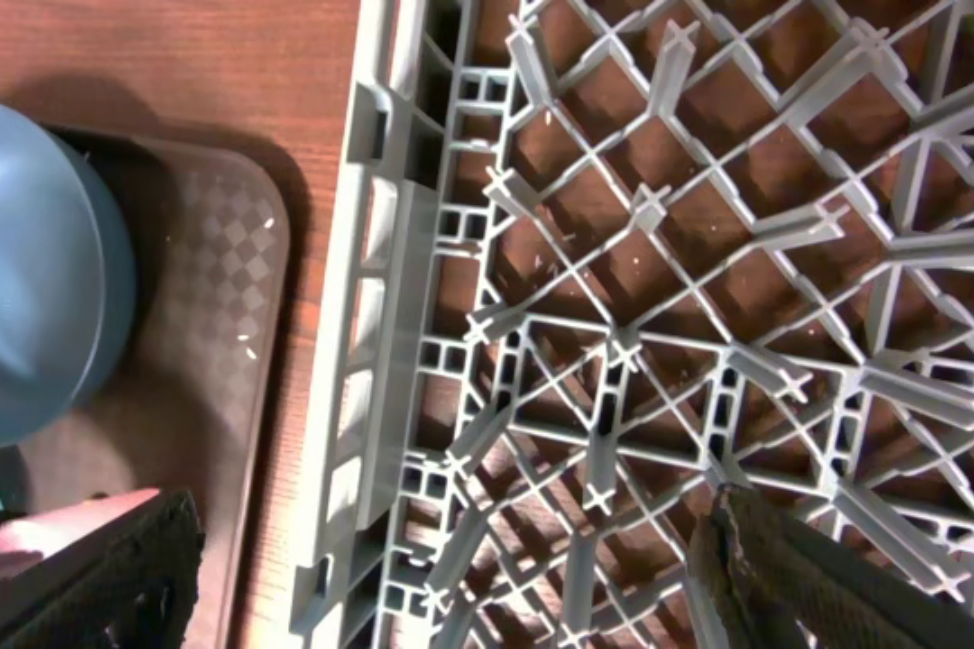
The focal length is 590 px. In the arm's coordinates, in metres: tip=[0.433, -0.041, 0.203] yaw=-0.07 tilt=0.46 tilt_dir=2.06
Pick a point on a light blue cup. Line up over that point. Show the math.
Light blue cup: pixel (0, 244)
Where the gripper would land: (546, 379)
Error right in the picture ~ -0.361 m
Error up in the picture ~ 0.075 m
Picture right, in the arm's axes = (cos(yaw), sin(yaw)) = (cos(-0.07), sin(-0.07)) = (0.998, -0.070)
Picture up, in the arm's axes = (-sin(yaw), cos(yaw)) = (0.070, 0.998)
Move = error right * picture right + error up * picture up = -0.361 * (0.998, -0.070) + 0.075 * (0.070, 0.998) = (-0.355, 0.100) m
New position = tip + move = (0.433, -0.041) + (-0.355, 0.100) = (0.078, 0.059) m
Distance to move = sqrt((-0.355)**2 + 0.100**2) = 0.369 m
Lined up before moving (within 0.02 m)? 0.369 >= 0.02, so no
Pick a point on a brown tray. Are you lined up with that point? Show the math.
Brown tray: pixel (165, 433)
Where the gripper would land: (546, 379)
Error right in the picture ~ -0.237 m
Error up in the picture ~ -0.046 m
Picture right, in the arm's axes = (cos(yaw), sin(yaw)) = (cos(-0.07), sin(-0.07)) = (0.998, -0.070)
Picture up, in the arm's axes = (-sin(yaw), cos(yaw)) = (0.070, 0.998)
Move = error right * picture right + error up * picture up = -0.237 * (0.998, -0.070) + (-0.046) * (0.070, 0.998) = (-0.240, -0.029) m
New position = tip + move = (0.433, -0.041) + (-0.240, -0.029) = (0.193, -0.070) m
Distance to move = sqrt((-0.240)**2 + (-0.029)**2) = 0.242 m
Lined up (within 0.02 m)? 0.242 >= 0.02, so no
